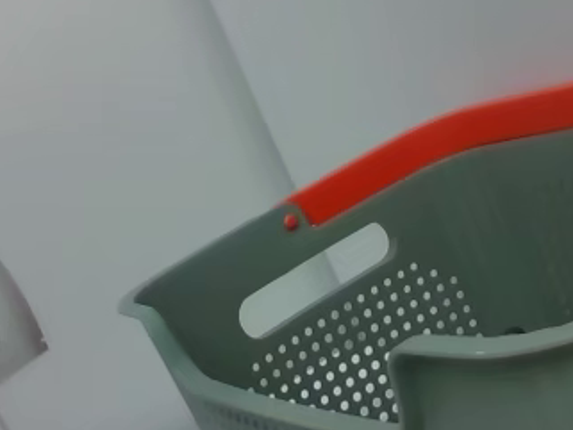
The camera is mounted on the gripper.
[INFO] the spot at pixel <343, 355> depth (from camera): 63.1 cm
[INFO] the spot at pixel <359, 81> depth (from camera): 75.6 cm
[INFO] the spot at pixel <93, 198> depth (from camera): 88.0 cm
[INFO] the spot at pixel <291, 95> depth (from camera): 84.2 cm
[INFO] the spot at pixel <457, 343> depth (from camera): 31.2 cm
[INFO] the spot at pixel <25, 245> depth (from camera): 85.8 cm
